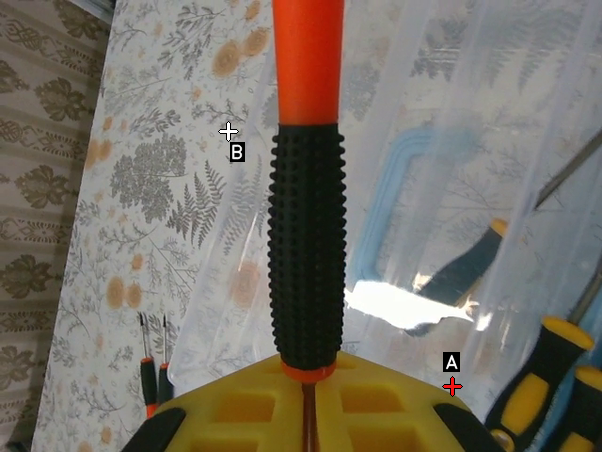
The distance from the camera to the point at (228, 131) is 372mm.
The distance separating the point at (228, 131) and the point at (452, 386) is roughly 296mm.
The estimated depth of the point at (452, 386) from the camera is 226mm.
